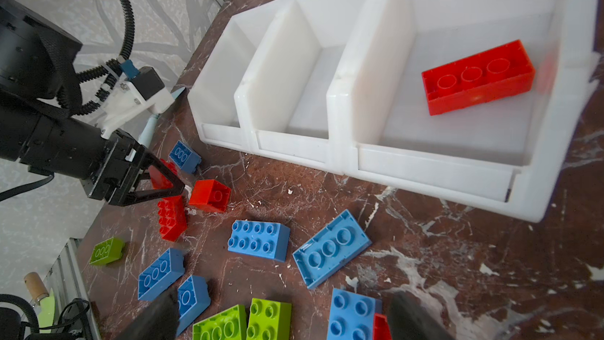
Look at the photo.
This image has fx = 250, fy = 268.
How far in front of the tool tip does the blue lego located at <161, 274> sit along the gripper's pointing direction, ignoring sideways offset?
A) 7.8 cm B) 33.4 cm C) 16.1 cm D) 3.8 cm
C) 16.1 cm
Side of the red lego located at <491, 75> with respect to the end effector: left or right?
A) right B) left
A) right
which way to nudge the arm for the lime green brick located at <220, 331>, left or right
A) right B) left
B) left
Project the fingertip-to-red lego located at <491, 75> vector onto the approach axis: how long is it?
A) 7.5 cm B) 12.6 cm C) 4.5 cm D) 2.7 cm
B) 12.6 cm
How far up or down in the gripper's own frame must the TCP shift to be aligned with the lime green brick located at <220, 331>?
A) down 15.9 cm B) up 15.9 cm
A) down 15.9 cm
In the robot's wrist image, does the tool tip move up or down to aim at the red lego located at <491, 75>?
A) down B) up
B) up
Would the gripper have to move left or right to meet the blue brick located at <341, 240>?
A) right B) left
A) right
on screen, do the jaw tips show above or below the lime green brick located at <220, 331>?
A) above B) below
A) above
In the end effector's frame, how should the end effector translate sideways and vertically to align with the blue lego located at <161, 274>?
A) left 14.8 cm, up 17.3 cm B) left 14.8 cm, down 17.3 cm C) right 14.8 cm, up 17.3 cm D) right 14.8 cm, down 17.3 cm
B) left 14.8 cm, down 17.3 cm
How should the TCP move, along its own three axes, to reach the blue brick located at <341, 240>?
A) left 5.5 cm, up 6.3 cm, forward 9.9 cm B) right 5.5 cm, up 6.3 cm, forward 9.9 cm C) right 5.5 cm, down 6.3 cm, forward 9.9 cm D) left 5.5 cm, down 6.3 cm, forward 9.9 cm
C) right 5.5 cm, down 6.3 cm, forward 9.9 cm
